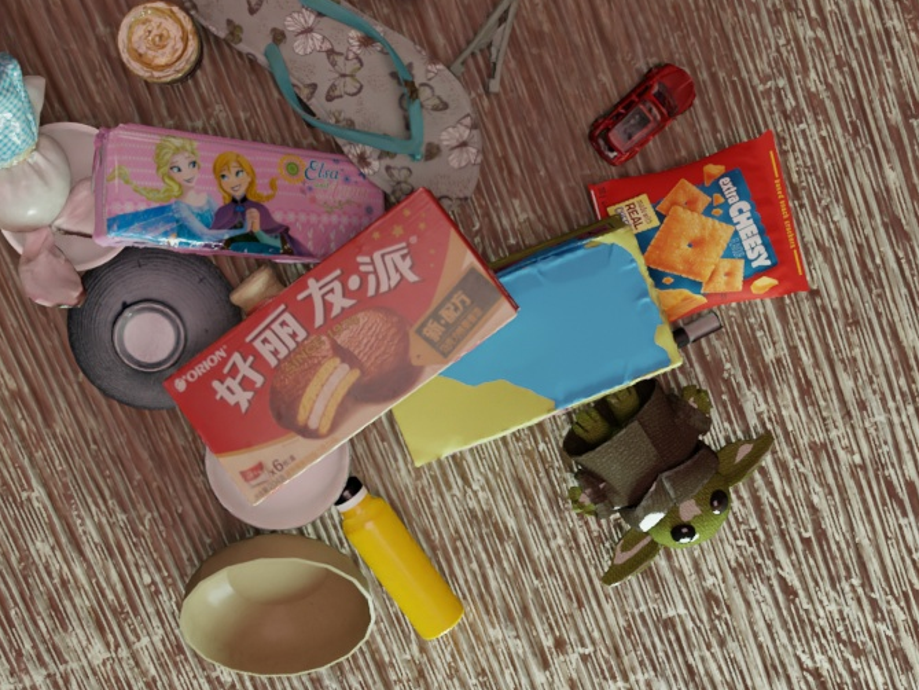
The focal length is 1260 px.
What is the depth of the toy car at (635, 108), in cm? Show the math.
Opposite edges: (596, 152), (688, 72)
Physical span: about 9.4 cm
Span in the image = sqrt((688 - 596)^2 + (152 - 72)^2) = 122 px
Distance from the camera = focal length * physical span / span in the image = 1260 * 9.4 / 122 = 97.1 cm
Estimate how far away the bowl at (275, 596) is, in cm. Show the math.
Opposite edges: (179, 606), (372, 606)
Physical span: about 15.3 cm
Span in the image = 372 - 179 = 193 px
Distance from the camera = focal length * physical span / span in the image = 1260 * 15.3 / 193 = 99.9 cm
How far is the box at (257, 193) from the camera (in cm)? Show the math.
Opposite edges: (92, 181), (386, 209)
Physical span: about 21.5 cm
Span in the image = sqrt((386 - 92)^2 + (209 - 181)^2) = 295 px
Distance from the camera = focal length * physical span / span in the image = 1260 * 21.5 / 295 = 91.8 cm
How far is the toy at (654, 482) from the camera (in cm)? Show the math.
Opposite edges: (580, 513), (769, 432)
Physical span: about 16.3 cm
Span in the image = sqrt((769 - 580)^2 + (513 - 432)^2) = 206 px
Distance from the camera = focal length * physical span / span in the image = 1260 * 16.3 / 206 = 99.7 cm
